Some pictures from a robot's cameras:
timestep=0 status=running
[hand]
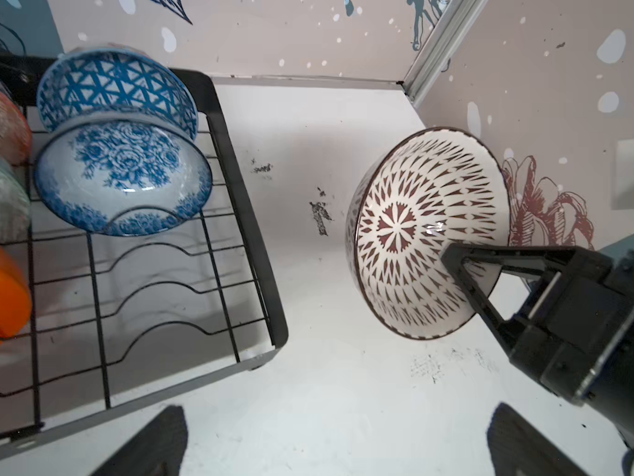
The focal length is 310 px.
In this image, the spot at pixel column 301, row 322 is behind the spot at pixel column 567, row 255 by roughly 16.6 cm.
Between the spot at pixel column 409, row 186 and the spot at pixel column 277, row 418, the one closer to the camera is the spot at pixel column 409, row 186.
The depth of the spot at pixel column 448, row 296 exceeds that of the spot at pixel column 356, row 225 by 4.2 cm.
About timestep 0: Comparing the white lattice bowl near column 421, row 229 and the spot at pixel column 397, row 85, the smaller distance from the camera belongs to the white lattice bowl near column 421, row 229.
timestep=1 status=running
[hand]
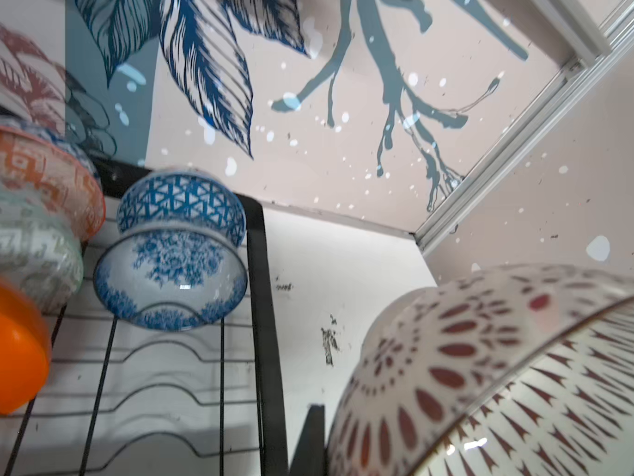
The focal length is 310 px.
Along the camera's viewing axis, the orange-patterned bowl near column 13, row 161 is 23.6 cm out.
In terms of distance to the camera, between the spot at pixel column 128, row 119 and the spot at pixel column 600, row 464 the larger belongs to the spot at pixel column 128, row 119.
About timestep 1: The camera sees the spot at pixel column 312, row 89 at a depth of 44.7 cm.
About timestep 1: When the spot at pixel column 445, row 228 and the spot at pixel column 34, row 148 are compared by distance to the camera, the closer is the spot at pixel column 34, row 148.
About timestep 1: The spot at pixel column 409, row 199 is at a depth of 64.4 cm.
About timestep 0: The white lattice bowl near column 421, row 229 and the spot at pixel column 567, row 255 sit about 8.8 cm from each other.
